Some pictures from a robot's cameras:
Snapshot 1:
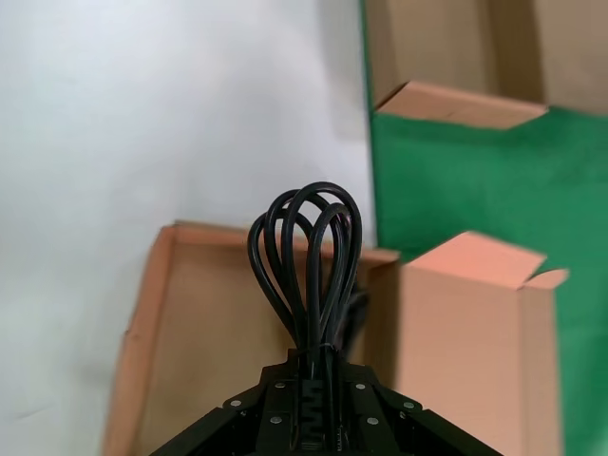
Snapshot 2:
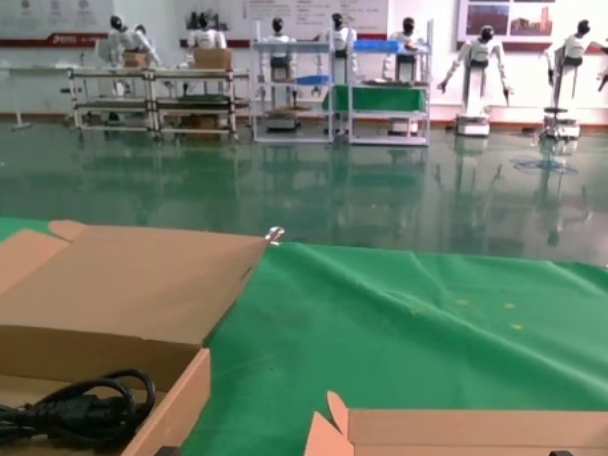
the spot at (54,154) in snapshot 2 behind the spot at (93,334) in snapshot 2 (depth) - 439.8 centimeters.
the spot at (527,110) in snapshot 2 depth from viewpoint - 536.3 centimeters.
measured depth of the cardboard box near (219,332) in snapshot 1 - 29.9 centimeters.
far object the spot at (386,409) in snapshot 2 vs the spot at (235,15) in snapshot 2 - The spot at (235,15) in snapshot 2.
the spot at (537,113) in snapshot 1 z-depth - 39.1 centimeters.
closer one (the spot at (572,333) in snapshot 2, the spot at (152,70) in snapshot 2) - The spot at (572,333) in snapshot 2.
